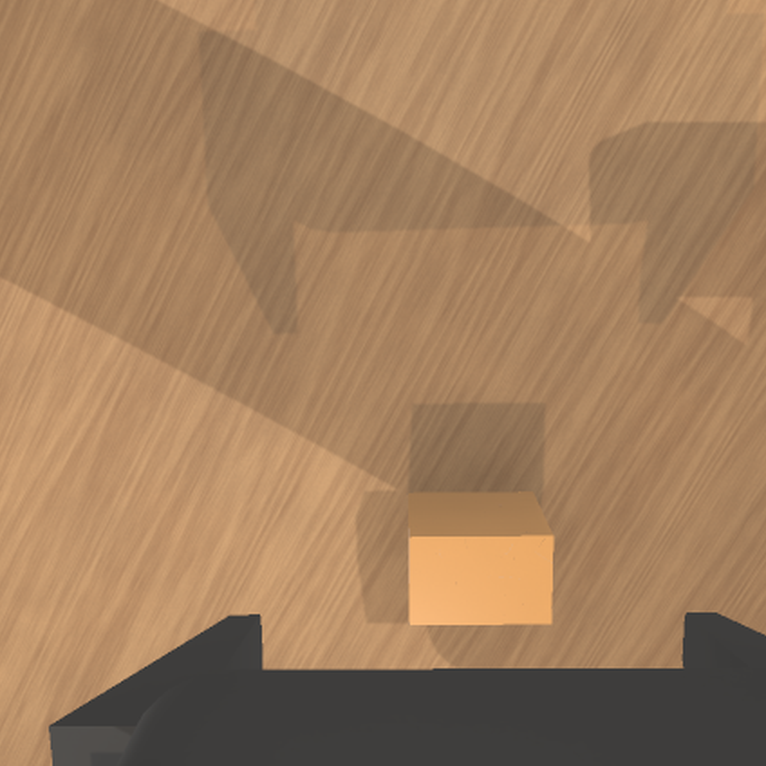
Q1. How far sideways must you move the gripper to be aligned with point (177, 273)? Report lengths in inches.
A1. 2.8 inches to the left

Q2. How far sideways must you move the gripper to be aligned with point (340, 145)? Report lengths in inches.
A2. 1.2 inches to the left

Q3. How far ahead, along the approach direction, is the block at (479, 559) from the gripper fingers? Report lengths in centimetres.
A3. 3.4 centimetres

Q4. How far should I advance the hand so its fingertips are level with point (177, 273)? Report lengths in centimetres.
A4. 6.3 centimetres

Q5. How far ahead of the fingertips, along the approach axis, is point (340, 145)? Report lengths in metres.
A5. 0.064 metres

